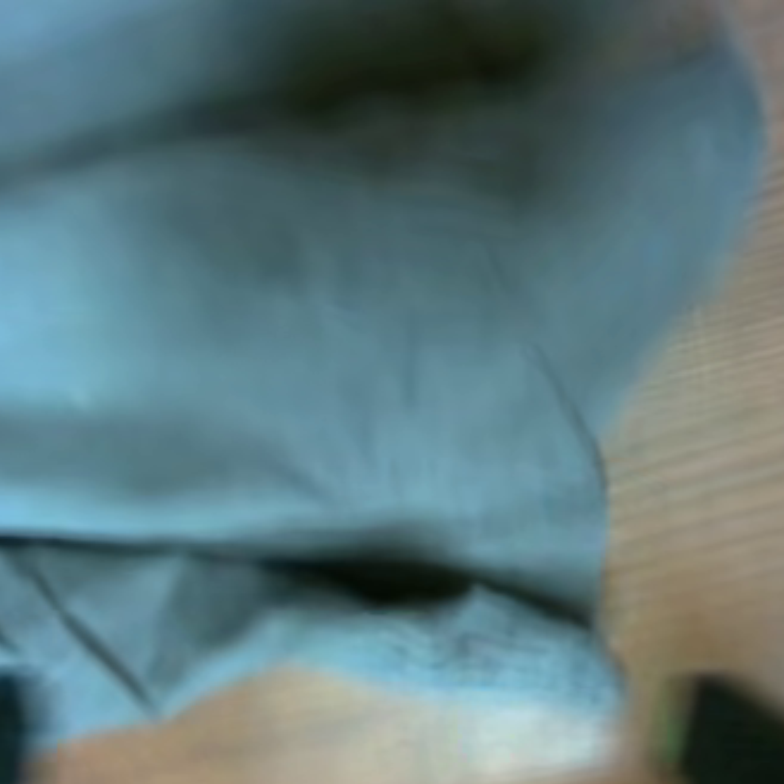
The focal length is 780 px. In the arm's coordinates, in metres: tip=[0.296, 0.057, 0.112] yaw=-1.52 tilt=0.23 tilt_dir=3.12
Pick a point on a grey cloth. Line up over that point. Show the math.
Grey cloth: pixel (115, 372)
Spot straight below the gripper: (365, 283)
Offset right in the picture: about -0.066 m
Offset up in the picture: about -0.028 m
Picture right, in the arm's axes = (cos(yaw), sin(yaw)) = (cos(-1.52), sin(-1.52)) = (0.051, -0.999)
Picture up, in the arm's axes = (-sin(yaw), cos(yaw)) = (0.999, 0.051)
Move = offset right * picture right + offset up * picture up = -0.066 * (0.051, -0.999) + (-0.028) * (0.999, 0.051) = (-0.031, 0.065) m
Goal = tip + move = (0.296, 0.057) + (-0.031, 0.065) = (0.265, 0.122) m
Length of the move = sqrt((-0.031)^2 + 0.065^2) = 0.072 m
Lined up before the move (within 0.02 m)? 0.072 >= 0.02, so no
